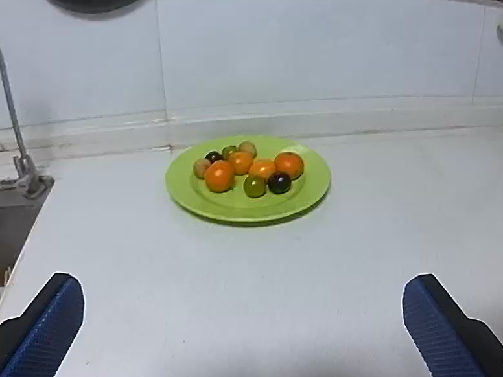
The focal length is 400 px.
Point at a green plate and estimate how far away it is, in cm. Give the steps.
Pixel: (231, 206)
Opposite edges: (165, 180), (330, 180)
Apparent size = 330 - 165 = 165 px
Actual size ≈ 21.3 cm
Depth = focal length · actual size / apparent size = 400 · 21.3 / 165 = 51.6 cm
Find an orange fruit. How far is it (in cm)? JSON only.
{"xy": [288, 162], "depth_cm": 52.2}
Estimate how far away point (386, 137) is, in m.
0.655
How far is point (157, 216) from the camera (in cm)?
47.8
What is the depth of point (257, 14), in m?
0.568
